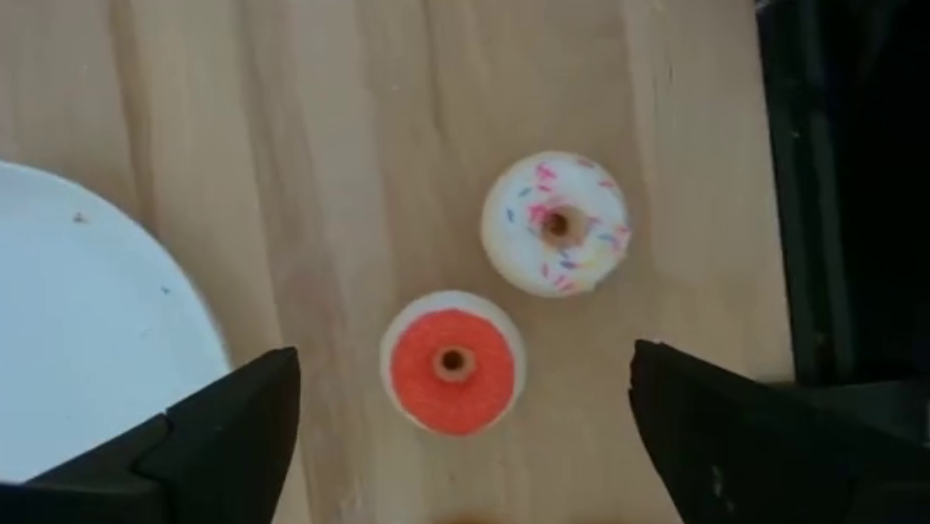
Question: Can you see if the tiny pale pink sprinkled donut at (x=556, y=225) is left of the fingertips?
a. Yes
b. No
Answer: b

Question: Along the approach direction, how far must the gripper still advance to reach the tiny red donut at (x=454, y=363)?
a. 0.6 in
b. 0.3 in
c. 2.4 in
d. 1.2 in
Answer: c

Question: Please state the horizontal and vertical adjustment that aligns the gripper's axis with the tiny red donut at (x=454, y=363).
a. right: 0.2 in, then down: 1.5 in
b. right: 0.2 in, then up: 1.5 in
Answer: a

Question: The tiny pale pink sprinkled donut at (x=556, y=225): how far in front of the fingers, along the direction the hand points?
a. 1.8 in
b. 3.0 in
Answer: b

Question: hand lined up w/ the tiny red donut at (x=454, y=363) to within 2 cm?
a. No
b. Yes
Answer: a

